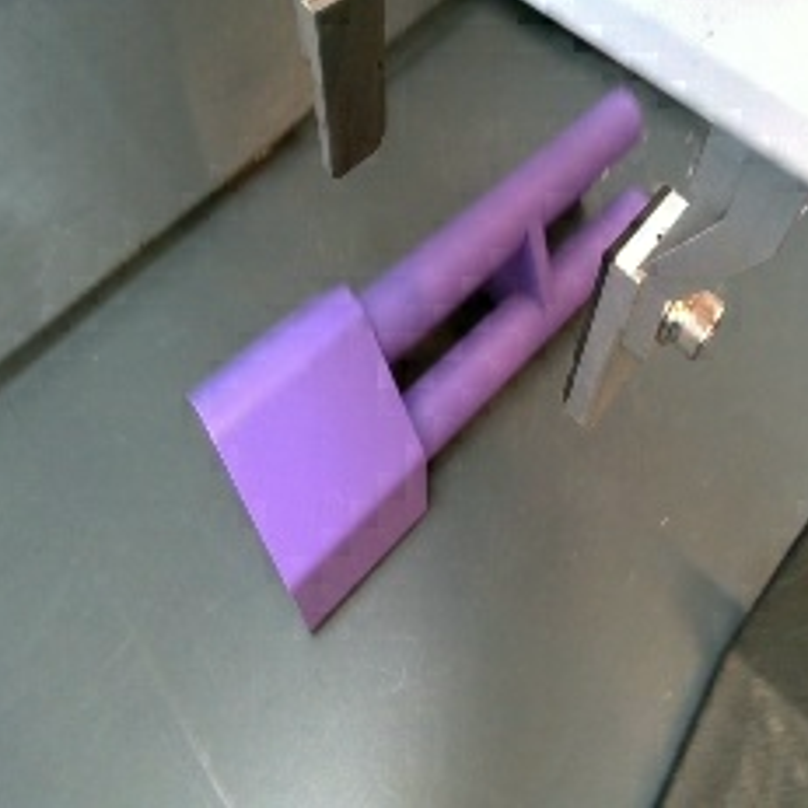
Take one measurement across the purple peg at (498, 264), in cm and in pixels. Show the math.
True size ~ 14.6 cm
Edge pixels: (251, 512), (637, 126)
Apparent size = sqrt((637 - 251)**2 + (512 - 126)**2) = 546 px
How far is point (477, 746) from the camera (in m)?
0.13
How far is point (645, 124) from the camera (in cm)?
22.9
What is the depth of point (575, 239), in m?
0.18
